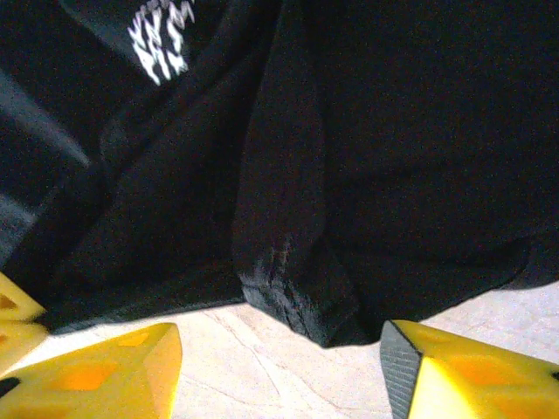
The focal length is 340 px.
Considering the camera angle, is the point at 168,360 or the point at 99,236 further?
the point at 99,236

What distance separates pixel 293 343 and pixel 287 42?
0.134 metres

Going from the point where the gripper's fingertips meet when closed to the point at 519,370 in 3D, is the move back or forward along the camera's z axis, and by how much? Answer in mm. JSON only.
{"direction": "back", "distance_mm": 29}

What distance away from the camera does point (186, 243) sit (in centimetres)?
14.0

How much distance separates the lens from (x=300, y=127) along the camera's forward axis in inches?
4.92

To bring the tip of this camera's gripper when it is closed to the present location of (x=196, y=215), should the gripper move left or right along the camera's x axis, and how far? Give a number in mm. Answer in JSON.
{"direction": "left", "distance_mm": 34}

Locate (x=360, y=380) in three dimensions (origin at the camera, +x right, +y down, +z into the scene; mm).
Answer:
(41, 81, 164)

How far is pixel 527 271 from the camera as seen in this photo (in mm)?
131

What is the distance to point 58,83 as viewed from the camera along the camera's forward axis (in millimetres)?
161

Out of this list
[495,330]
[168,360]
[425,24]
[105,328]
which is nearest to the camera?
[168,360]

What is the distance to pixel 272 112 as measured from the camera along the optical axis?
0.402 ft

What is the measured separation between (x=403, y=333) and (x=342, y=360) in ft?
0.309

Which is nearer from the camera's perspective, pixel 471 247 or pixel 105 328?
pixel 471 247

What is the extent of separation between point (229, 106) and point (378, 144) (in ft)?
0.194

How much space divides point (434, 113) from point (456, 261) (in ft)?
0.189

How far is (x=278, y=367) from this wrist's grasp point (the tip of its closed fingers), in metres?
0.092

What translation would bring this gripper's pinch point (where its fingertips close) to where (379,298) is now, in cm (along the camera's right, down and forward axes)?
(4.2, 0.1, 4.9)

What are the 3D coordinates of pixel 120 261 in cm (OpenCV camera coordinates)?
(-5.7, 1.9, 12.7)

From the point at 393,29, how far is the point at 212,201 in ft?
0.309

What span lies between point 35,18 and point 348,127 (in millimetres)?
154

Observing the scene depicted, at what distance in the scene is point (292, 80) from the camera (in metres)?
0.124

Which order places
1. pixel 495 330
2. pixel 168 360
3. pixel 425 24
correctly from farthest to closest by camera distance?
pixel 495 330
pixel 425 24
pixel 168 360

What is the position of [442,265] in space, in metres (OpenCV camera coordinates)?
(0.067, 0.022, 0.136)

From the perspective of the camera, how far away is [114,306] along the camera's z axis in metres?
0.118

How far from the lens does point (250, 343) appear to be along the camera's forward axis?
17.4cm

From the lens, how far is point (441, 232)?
13.3 cm
